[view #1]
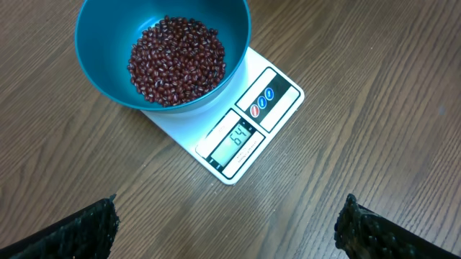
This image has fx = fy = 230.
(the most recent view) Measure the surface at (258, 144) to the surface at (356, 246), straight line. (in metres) 0.197
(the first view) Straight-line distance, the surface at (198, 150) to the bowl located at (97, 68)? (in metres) 0.136
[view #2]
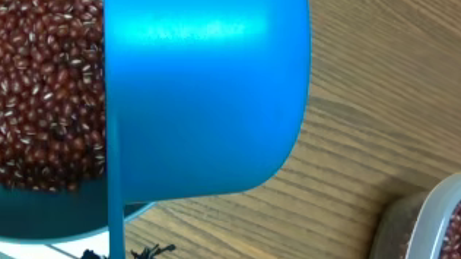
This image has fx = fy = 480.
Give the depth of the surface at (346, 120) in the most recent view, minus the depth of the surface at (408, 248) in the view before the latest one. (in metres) 0.299
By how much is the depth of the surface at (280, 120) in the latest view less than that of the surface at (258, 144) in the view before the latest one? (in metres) 0.172
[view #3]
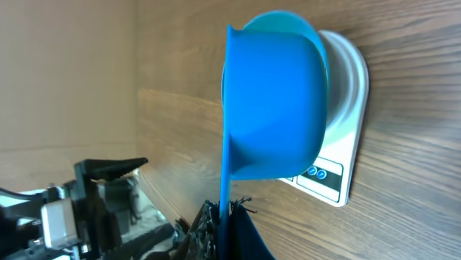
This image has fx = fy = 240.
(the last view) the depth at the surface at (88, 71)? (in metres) 0.846
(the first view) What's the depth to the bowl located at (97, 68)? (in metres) 0.232
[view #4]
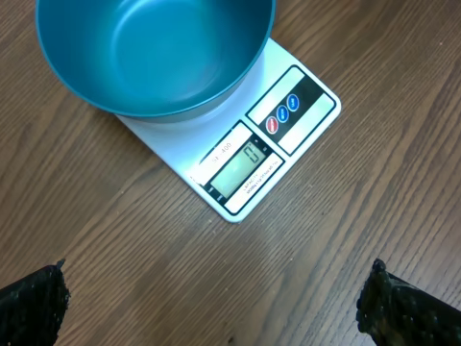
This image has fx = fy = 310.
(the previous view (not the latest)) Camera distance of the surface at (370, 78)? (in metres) 0.280
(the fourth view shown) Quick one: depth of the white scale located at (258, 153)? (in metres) 0.281
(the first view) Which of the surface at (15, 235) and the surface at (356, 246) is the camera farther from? surface at (15, 235)
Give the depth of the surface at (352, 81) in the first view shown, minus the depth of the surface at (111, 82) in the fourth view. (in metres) 0.047
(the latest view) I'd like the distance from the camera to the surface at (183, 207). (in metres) 0.290
